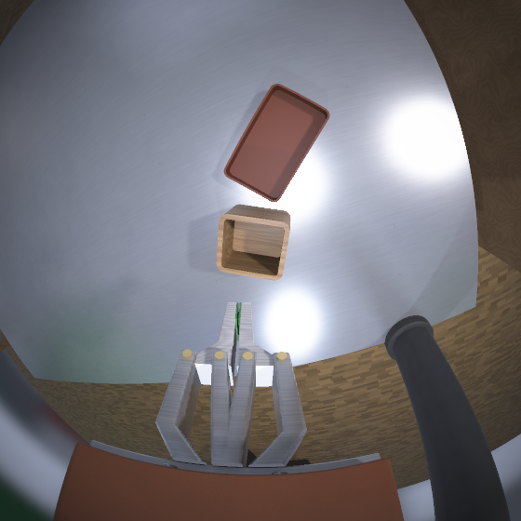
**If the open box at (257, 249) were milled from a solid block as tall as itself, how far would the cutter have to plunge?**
~5.8 cm

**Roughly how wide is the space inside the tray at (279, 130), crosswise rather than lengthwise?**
~7.3 cm

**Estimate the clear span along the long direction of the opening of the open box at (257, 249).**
~6.7 cm

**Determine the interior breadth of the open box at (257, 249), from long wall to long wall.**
~5.8 cm

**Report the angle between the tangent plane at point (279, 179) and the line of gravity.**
~90°

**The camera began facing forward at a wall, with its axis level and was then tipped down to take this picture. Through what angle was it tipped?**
~66°

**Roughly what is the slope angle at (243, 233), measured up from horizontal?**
~0°

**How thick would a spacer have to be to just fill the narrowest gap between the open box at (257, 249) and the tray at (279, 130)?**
~1.2 cm

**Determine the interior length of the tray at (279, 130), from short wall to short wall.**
~12.7 cm

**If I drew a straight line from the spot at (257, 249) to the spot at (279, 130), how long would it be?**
~16.0 cm

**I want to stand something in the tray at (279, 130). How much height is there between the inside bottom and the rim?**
~1.9 cm

